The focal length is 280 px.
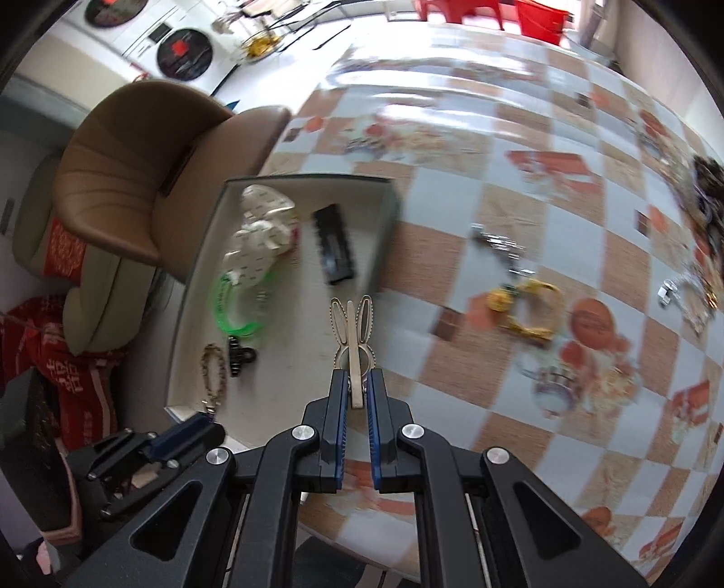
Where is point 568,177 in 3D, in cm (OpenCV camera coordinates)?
(21.1, -12.9, 19.2)

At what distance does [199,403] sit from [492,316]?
331 millimetres

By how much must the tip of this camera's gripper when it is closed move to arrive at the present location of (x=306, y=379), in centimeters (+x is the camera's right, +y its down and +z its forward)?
(-4.5, 2.7, 11.6)

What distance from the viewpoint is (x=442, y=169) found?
0.237 m

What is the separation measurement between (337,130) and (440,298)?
235 millimetres

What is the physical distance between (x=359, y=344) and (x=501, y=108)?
12.09 inches

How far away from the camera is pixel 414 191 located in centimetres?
24.4

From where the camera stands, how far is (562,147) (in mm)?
195

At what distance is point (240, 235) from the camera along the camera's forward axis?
0.256m

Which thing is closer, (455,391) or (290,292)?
(455,391)

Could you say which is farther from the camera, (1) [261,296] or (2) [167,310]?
(2) [167,310]

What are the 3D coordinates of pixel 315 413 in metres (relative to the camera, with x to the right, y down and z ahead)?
(-0.013, 0.035, 0.089)

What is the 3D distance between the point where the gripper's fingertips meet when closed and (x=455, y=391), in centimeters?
11.5

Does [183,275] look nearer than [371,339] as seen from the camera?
No

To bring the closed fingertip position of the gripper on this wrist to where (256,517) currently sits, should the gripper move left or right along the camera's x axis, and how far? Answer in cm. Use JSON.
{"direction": "left", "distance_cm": 2.2}

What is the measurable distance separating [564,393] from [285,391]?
0.818 ft

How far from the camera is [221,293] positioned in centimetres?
28.7

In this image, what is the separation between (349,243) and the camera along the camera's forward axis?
0.250 metres

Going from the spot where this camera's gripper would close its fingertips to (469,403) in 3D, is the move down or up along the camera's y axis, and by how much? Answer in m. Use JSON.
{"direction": "down", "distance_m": 0.039}

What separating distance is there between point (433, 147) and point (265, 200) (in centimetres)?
17.6

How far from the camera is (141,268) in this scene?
3.349 ft

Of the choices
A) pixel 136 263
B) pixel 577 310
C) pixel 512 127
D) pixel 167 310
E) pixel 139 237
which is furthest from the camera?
pixel 167 310

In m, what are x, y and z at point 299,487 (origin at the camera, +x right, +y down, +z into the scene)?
(-0.015, 0.049, 0.064)

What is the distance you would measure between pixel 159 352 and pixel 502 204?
4.918 feet

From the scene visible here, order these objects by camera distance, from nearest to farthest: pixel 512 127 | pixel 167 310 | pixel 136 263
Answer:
pixel 512 127
pixel 136 263
pixel 167 310

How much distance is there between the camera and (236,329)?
263 mm

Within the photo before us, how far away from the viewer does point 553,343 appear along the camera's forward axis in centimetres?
18.4
